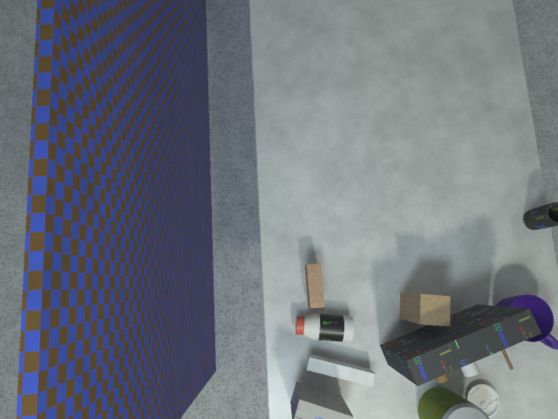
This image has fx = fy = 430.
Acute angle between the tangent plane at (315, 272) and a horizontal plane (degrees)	0°
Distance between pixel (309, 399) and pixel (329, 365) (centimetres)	7.9 cm
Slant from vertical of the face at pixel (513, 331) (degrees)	90°
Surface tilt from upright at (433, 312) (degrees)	90°
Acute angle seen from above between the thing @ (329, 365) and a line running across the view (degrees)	14°
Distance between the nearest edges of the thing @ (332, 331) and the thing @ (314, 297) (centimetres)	1.0 cm
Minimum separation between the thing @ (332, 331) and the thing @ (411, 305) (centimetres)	8.4 cm
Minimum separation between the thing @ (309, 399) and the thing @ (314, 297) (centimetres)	12.3 cm
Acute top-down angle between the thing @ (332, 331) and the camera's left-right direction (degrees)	4°
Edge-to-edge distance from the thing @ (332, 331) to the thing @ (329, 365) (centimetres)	2.6 cm
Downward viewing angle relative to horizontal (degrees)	80°
